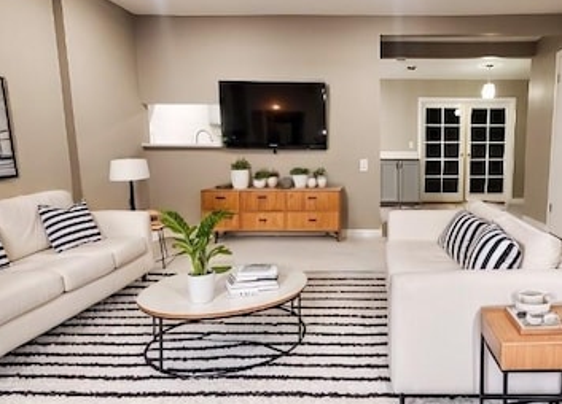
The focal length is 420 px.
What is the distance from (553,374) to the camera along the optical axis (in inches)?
64.3

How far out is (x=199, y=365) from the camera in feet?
7.70

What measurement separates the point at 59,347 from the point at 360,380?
5.73ft

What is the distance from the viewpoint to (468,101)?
24.4ft

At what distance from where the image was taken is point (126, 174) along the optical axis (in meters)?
4.37

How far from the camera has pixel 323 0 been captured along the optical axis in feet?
14.1

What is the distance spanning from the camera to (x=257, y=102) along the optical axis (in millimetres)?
5016

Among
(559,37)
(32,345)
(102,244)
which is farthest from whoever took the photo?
(559,37)

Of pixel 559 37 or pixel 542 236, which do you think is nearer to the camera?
pixel 542 236

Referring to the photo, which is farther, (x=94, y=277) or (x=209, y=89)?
(x=209, y=89)

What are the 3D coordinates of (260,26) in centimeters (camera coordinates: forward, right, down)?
(496, -19, -203)

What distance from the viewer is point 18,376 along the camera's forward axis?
2.41 metres

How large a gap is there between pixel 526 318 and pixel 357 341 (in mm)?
1206

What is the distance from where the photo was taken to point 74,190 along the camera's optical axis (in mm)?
4331

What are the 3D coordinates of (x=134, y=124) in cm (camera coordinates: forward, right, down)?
(523, -161, -89)

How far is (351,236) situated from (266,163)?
1349mm

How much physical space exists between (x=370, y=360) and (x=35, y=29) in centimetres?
374

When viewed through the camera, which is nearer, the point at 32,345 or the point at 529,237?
the point at 529,237

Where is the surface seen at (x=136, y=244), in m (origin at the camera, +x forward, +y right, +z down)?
(3.51, -1.07, 0.32)

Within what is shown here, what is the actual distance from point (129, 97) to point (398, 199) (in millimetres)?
4654

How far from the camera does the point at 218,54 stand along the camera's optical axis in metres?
5.09

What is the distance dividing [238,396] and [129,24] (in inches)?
178

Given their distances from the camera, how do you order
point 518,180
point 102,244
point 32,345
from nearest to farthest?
1. point 32,345
2. point 102,244
3. point 518,180
